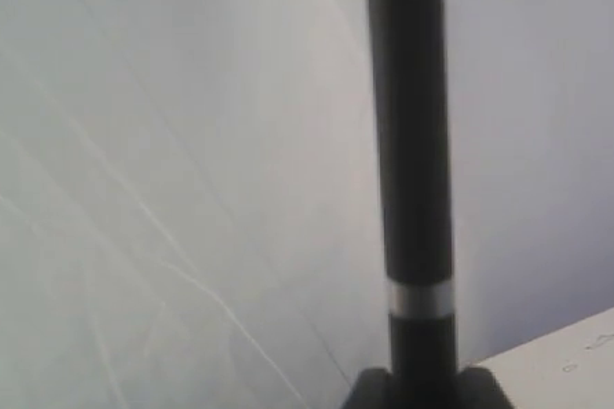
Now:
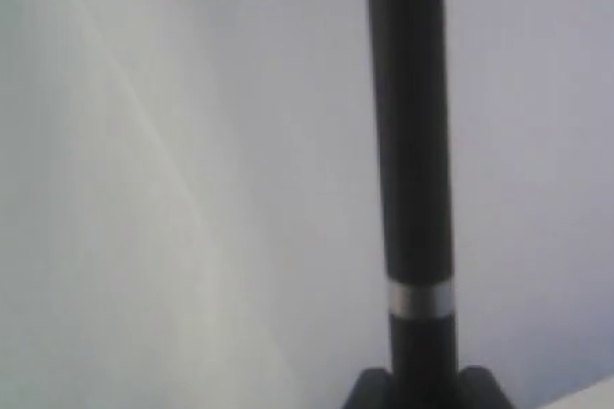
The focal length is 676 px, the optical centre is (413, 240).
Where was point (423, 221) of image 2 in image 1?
moved
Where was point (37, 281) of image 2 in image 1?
[213, 131]
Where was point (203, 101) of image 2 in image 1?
out of view
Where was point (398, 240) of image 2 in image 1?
moved
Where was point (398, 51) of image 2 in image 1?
moved
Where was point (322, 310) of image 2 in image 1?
[492, 150]
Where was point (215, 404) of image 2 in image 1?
hidden
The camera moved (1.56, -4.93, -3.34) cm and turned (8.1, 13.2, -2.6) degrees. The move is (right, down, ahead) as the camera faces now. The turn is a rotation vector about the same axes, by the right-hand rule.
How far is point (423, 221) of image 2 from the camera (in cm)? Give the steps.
Same point in image 1: it moved, so can't triangulate
Depth by eye ≈ 8.9 cm
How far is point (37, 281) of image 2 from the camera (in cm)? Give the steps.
Same point in image 1: (213, 131)
Lens distortion: small
Without the rotation = (213, 131) rotated by (-8.1, -13.2, 2.6) degrees = (36, 208)
Disparity in y = 208 − 281 = -73 px
Pixels from centre = 208 − 240 = -32 px
Depth = (focal length × move down − pixels from centre × move ahead) ÷ disparity = (676 × (-4.93) − (-32) × (-3.34)) ÷ (-73) = (-3332.68 − 106.88) ÷ (-73) = -3439.56 ÷ (-73) = 47.1 cm
